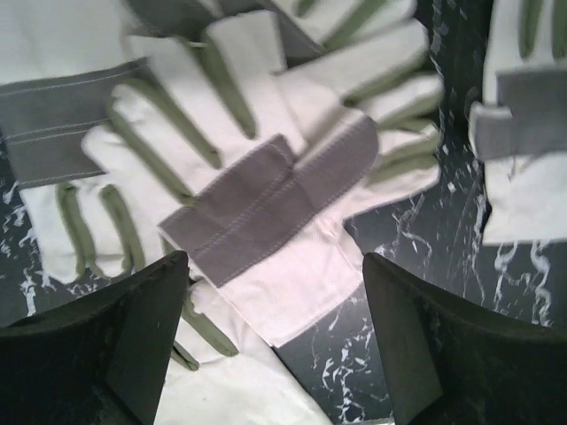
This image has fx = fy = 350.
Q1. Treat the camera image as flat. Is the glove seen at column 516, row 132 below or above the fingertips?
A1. above

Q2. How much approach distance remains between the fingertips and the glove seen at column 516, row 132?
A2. 0.179 metres

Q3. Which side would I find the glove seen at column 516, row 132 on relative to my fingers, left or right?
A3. right

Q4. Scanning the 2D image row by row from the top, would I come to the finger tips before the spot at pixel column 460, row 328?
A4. yes

